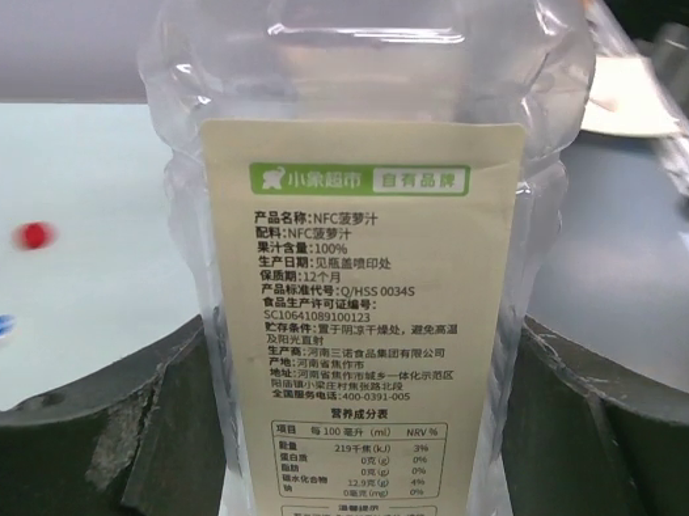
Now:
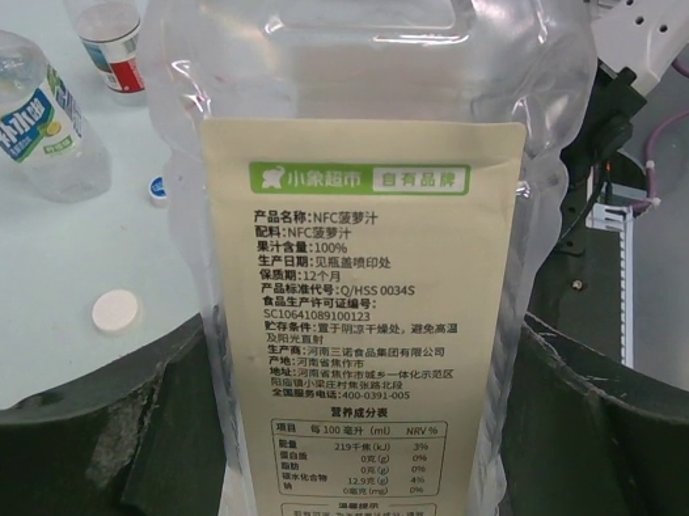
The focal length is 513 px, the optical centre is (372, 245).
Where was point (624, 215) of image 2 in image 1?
hidden
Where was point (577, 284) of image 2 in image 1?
hidden
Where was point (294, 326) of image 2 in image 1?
moved
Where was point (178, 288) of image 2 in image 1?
hidden
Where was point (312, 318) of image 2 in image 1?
moved
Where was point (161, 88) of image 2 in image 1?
moved
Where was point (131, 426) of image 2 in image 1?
on the gripper
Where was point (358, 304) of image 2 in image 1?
moved
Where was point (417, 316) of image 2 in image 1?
moved
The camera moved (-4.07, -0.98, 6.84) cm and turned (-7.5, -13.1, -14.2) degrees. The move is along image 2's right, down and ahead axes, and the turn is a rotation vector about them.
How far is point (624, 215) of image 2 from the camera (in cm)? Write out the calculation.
Same point in image 1: hidden, so can't triangulate
Estimated depth ≈ 51.7 cm
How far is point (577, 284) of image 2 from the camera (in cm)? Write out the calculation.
Same point in image 1: hidden, so can't triangulate
Estimated depth ≈ 47.3 cm
